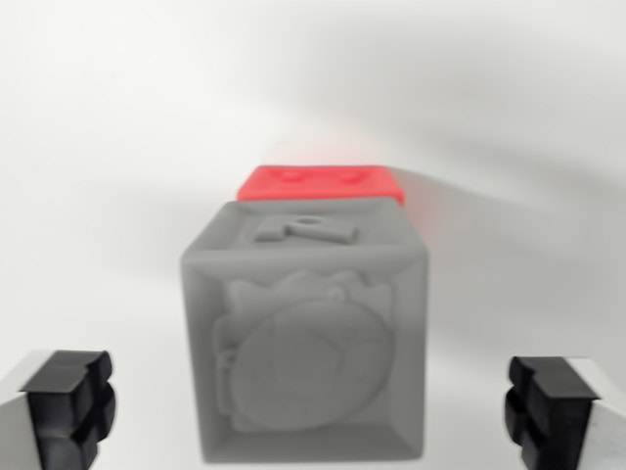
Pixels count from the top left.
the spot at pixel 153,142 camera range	0.203 m.
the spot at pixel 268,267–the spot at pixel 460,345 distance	0.149 m.
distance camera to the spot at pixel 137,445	0.243 m.
